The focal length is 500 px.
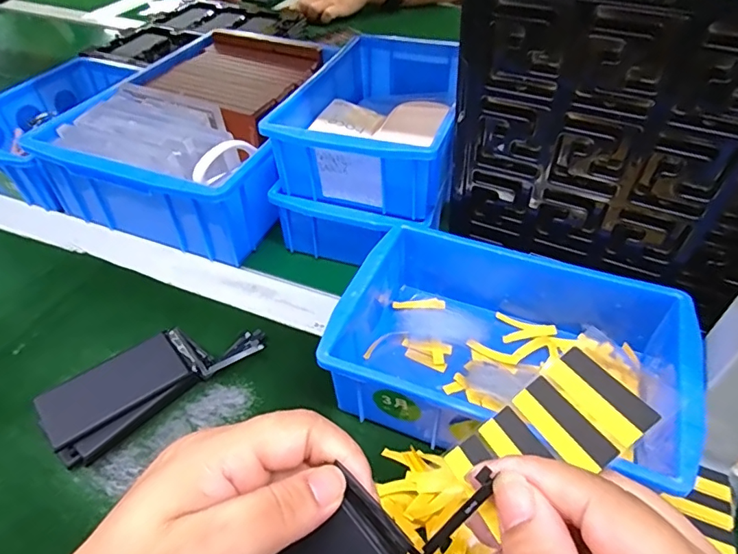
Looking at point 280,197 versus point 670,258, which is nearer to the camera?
point 670,258

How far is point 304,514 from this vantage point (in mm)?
167

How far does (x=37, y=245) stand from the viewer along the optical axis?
0.45m

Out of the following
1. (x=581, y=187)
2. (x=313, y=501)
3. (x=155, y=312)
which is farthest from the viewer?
(x=155, y=312)

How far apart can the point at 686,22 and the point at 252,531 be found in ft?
0.87

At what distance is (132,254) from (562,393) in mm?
381

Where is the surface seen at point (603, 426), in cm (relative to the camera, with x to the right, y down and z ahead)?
(7.8, 4.9, 16.5)

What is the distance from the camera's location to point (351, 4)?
851mm

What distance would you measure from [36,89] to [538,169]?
55.3 cm

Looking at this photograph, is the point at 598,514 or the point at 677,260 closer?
the point at 598,514

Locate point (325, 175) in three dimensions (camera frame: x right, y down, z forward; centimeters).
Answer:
(-3.2, -7.6, 37.3)

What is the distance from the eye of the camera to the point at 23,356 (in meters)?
0.36

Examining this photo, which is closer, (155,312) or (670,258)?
(670,258)

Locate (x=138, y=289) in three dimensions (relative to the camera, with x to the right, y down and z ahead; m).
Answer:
(-0.184, 0.010, 0.400)

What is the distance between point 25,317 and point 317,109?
11.16 inches

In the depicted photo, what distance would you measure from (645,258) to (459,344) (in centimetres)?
13.1

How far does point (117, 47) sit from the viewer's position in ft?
2.37

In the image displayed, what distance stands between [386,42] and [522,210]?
9.50 inches

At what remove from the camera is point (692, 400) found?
0.25 m

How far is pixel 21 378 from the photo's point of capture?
0.34 m

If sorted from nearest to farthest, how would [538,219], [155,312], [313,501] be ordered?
[313,501] < [538,219] < [155,312]

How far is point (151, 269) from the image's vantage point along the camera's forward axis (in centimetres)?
42.2

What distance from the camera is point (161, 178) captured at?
1.221 ft
